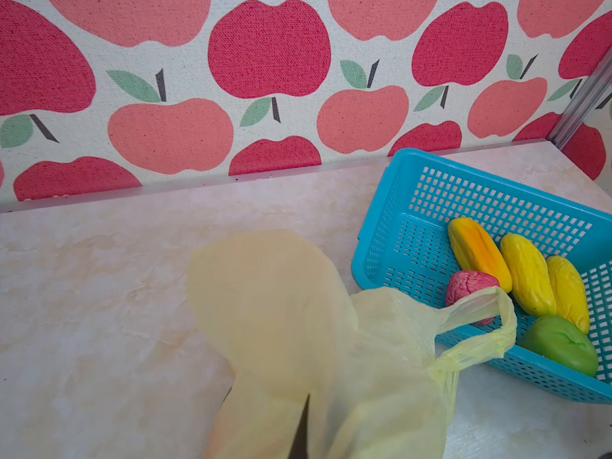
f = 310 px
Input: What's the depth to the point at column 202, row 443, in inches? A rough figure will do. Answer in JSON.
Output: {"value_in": 13}
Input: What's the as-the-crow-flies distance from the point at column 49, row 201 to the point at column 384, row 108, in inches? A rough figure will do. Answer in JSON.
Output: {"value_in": 24}
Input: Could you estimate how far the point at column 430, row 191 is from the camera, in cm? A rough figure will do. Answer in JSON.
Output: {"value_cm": 50}
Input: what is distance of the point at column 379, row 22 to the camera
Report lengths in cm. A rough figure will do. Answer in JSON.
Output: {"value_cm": 47}
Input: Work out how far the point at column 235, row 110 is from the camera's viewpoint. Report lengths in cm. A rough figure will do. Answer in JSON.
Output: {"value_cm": 52}
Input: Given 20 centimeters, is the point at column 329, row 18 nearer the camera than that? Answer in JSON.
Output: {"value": false}
